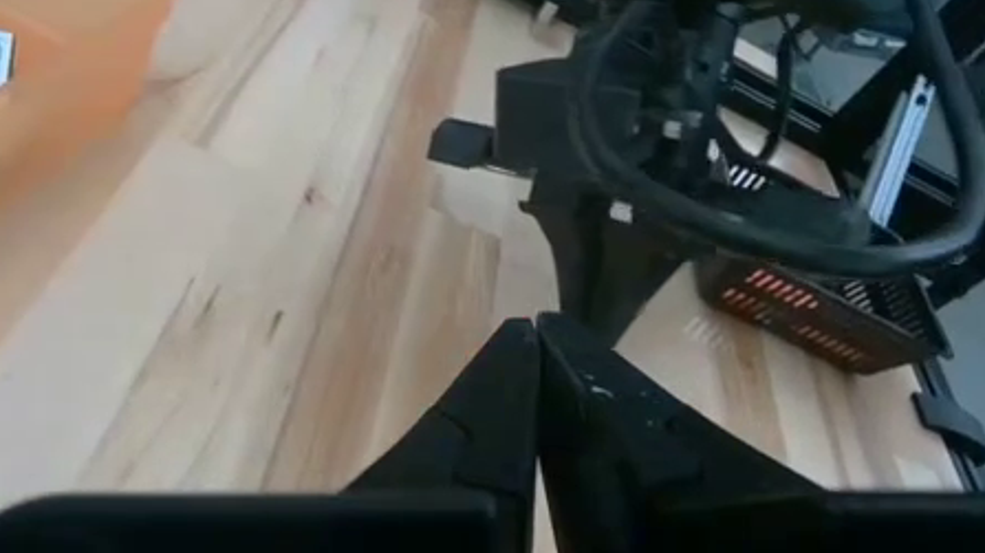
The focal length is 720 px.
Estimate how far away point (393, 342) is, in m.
0.310
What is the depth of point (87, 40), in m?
0.259
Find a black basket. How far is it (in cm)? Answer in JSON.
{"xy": [862, 324], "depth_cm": 41.4}
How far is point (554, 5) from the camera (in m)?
0.585
